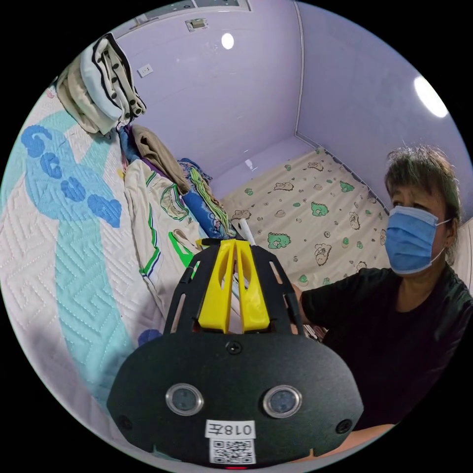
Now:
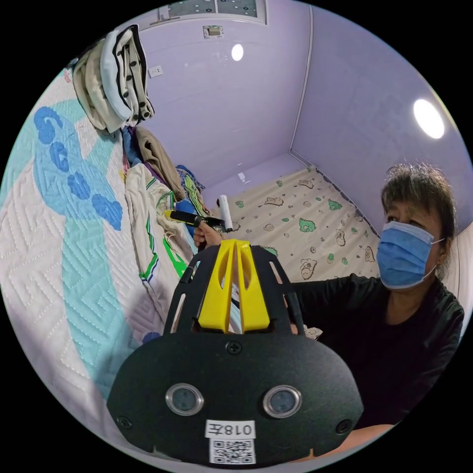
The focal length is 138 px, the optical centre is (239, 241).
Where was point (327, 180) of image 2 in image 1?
[337, 161]
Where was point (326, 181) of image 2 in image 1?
[336, 162]
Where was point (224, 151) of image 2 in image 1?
[228, 139]
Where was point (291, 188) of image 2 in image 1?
[301, 172]
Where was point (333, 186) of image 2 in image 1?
[343, 168]
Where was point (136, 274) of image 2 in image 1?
[136, 270]
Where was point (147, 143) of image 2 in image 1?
[143, 138]
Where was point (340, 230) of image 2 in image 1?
[354, 213]
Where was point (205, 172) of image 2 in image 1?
[210, 163]
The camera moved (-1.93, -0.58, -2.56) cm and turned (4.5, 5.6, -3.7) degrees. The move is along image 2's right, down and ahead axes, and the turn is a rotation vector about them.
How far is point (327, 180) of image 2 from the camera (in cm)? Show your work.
Match in image 1: (337, 161)
Lens distortion: too large to triangulate
Estimated depth ~ 217.7 cm
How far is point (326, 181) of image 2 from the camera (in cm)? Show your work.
Match in image 1: (336, 162)
Lens distortion: too large to triangulate
Estimated depth ~ 216.3 cm
